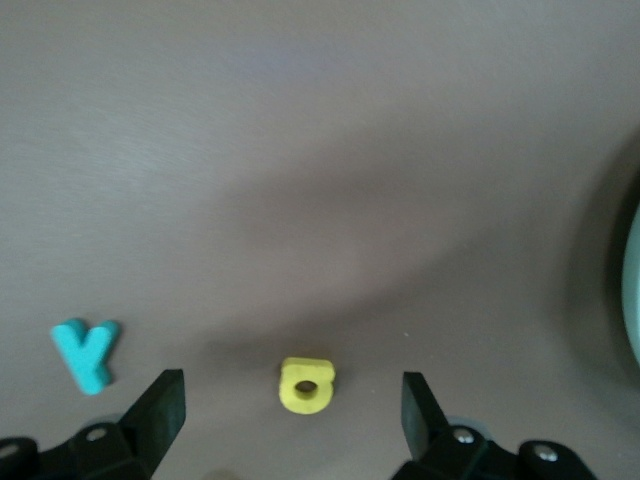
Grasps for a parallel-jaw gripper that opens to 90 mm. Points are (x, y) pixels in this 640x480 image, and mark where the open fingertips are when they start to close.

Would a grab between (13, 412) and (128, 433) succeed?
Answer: No

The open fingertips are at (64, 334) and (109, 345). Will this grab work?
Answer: No

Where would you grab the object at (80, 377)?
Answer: [[74, 416], [102, 281]]

